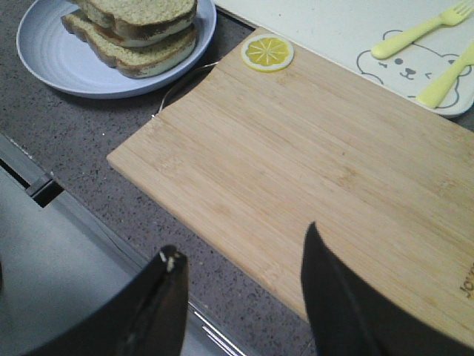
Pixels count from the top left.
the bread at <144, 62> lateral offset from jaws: 10 centimeters left.
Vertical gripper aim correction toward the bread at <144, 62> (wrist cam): Up.
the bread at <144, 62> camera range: 40 centimeters.
